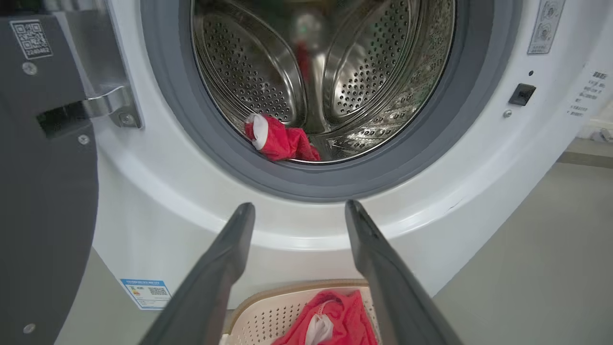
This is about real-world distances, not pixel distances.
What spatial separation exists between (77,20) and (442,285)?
596 mm

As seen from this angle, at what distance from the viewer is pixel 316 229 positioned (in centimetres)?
33.0

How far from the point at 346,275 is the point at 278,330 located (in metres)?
0.152

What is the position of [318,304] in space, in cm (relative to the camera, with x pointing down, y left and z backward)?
(20.8, -2.3, -35.3)

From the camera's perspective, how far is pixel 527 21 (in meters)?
0.193

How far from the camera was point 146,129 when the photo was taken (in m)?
0.216

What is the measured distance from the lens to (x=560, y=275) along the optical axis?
22.49 inches

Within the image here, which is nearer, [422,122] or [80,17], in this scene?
[80,17]

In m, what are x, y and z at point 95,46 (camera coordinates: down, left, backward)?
(-0.088, 0.151, -0.164)

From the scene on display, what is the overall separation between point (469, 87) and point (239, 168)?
25.3 centimetres

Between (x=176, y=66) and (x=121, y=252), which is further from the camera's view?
(x=121, y=252)

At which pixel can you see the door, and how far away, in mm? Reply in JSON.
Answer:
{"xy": [42, 191], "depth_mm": 145}

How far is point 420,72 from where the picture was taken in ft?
1.589

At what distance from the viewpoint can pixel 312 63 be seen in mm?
513

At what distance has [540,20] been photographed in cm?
19.2

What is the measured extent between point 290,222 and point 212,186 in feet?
0.366

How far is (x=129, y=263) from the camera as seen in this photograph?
301mm
